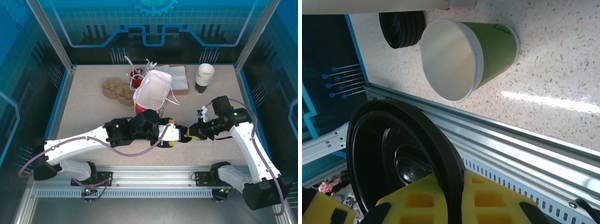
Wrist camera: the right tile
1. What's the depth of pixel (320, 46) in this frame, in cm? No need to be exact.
65 centimetres
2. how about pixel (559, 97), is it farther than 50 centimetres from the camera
no
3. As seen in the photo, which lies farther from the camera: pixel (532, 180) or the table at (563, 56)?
pixel (532, 180)
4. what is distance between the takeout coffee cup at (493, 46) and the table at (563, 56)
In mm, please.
88 millimetres
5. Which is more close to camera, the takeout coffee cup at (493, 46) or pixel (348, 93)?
the takeout coffee cup at (493, 46)
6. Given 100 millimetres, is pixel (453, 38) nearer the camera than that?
no
